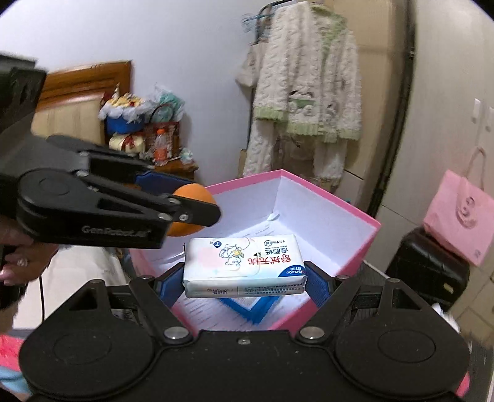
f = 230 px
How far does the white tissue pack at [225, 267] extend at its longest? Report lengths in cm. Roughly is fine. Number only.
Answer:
7
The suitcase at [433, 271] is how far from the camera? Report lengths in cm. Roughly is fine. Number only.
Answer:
61
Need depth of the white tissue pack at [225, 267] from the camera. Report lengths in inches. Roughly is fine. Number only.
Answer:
5
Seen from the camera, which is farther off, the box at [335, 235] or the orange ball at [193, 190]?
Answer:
box
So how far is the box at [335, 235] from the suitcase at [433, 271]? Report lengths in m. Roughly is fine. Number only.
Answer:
0.63
